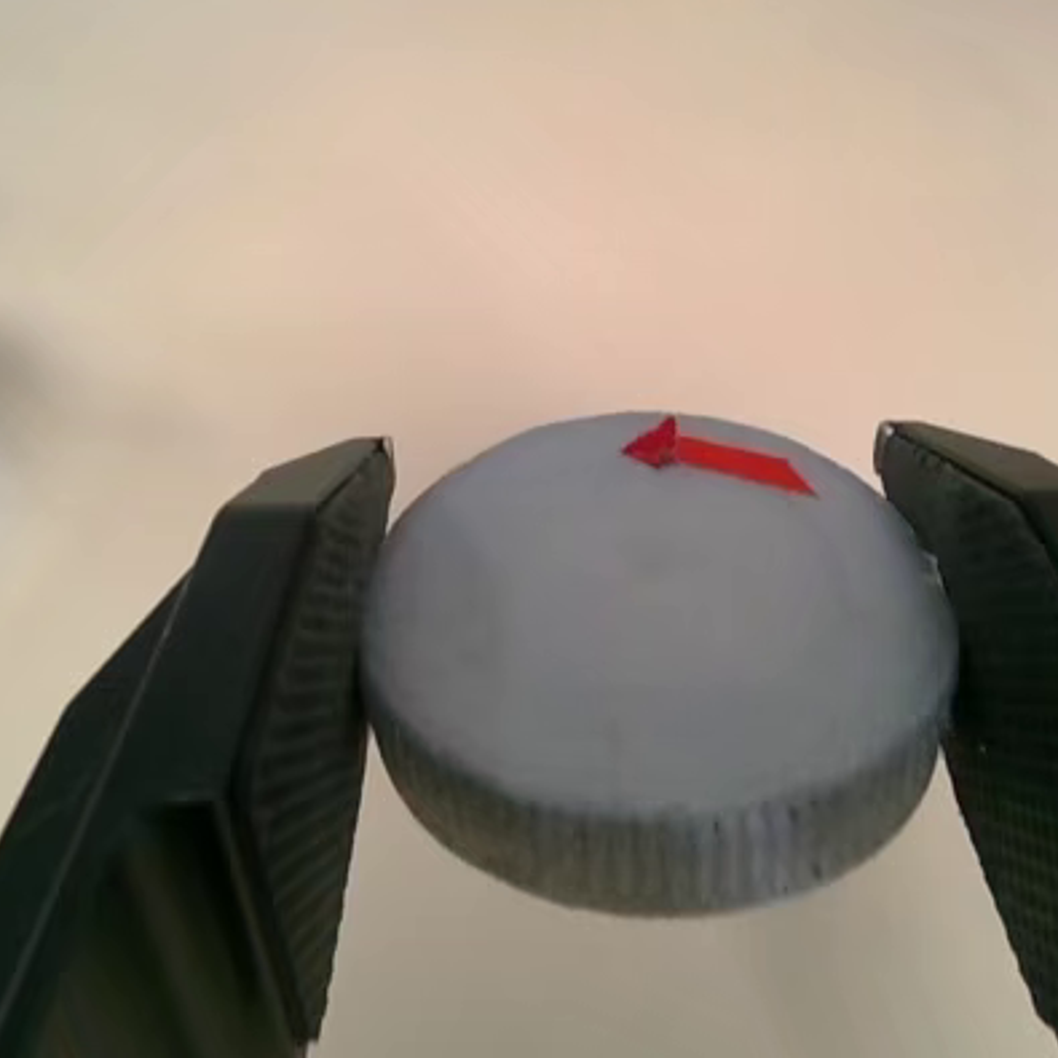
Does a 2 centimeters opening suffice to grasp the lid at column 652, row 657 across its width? No.
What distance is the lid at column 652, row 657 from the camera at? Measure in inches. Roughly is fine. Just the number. 3
